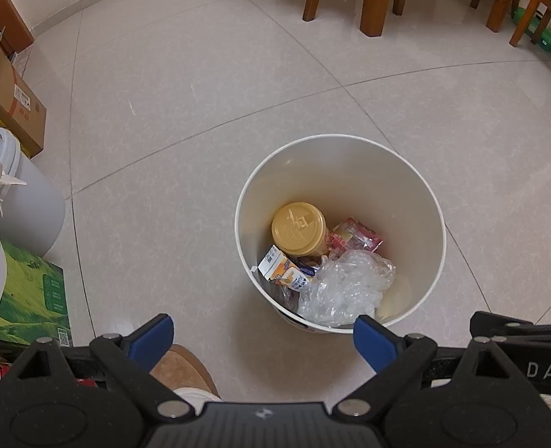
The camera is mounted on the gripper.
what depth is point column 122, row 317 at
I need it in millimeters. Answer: 525
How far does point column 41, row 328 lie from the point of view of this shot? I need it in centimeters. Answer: 39.1
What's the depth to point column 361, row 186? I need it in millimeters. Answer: 416
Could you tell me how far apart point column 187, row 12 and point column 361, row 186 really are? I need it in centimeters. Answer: 103.0
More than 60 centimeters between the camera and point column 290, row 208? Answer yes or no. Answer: No.
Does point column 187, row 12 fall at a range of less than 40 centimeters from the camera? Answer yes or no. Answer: No.
